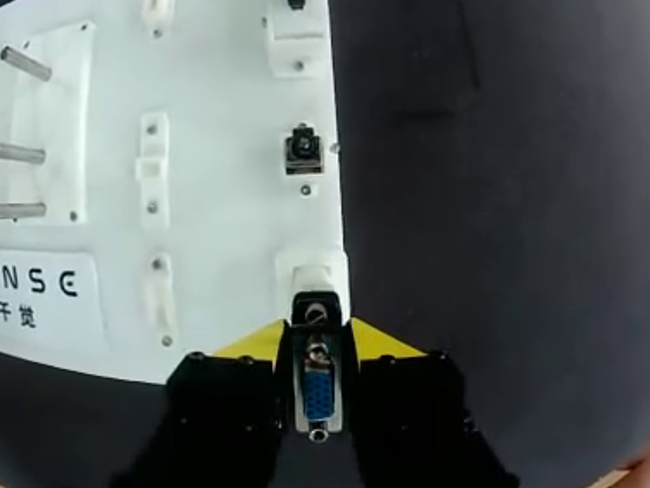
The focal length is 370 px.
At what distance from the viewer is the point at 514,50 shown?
0.182 meters

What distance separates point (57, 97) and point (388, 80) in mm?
191

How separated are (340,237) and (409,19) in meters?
0.130

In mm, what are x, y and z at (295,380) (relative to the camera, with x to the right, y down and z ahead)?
(-9, 40, 101)

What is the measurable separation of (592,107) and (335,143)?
185 mm

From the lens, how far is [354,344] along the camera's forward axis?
9.3 cm

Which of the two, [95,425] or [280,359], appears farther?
[95,425]

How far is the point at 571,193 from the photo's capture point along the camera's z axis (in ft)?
0.639

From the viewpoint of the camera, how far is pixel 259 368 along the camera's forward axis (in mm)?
79

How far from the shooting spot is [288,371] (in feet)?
0.314

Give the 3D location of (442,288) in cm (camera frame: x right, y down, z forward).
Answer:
(6.5, 2.6, 19.5)

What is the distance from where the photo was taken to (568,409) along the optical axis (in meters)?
0.216

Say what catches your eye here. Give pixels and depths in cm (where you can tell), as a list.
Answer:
- white multi-pin socket block (312, 275)
- multi-pin plug (316, 397): 9.8 cm

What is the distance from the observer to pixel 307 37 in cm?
14.8

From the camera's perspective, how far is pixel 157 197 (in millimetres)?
170

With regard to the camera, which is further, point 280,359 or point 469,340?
point 469,340

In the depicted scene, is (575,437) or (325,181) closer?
(325,181)

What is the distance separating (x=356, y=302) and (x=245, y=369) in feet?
0.393
